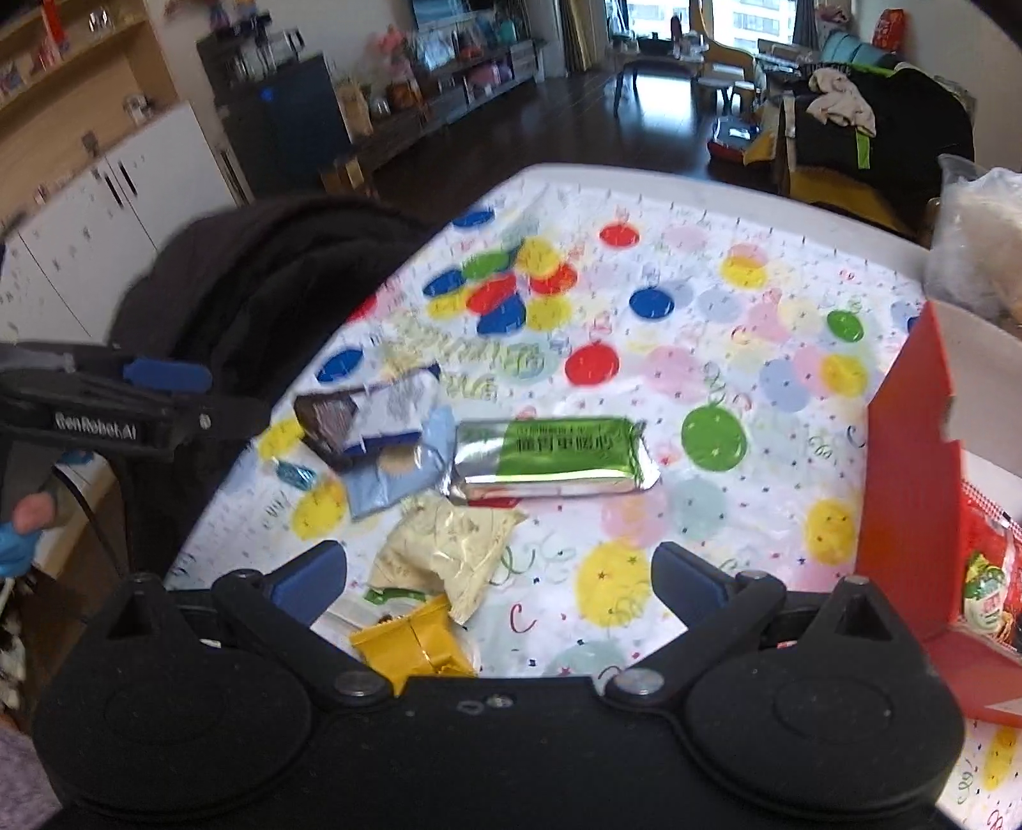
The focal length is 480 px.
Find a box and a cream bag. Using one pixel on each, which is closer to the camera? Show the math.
Box: pixel (907, 504), depth ~ 17.7 cm
Cream bag: pixel (446, 551), depth ~ 23.0 cm
Comparison: 17.7 < 23.0
Answer: box
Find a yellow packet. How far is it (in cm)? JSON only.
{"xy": [412, 642], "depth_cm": 21.3}
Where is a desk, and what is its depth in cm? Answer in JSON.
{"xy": [734, 211], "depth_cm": 45.1}
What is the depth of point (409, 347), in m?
0.39
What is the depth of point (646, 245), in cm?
42.6
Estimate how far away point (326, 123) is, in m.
1.80
